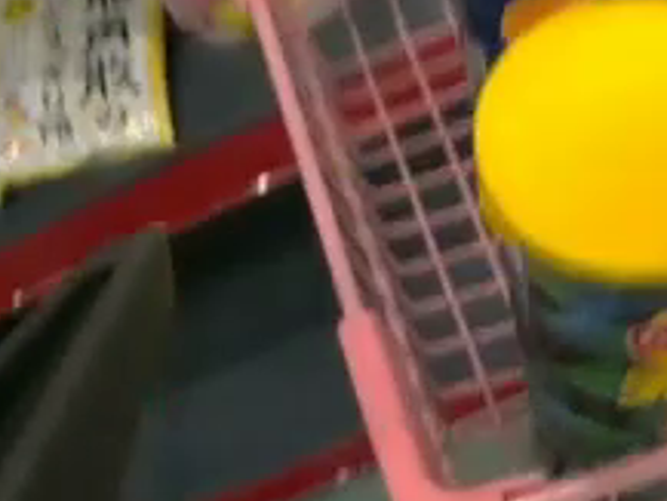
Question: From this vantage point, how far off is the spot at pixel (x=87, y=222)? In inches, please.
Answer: I'd estimate 26.9 inches.

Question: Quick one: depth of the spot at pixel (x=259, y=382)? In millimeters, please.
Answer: It's about 1002 millimeters away.

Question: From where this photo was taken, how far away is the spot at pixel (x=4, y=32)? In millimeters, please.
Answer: Roughly 732 millimeters from the viewpoint.

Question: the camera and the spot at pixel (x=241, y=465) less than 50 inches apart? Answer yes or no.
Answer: Yes.

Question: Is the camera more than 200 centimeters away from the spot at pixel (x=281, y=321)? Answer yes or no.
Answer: No.

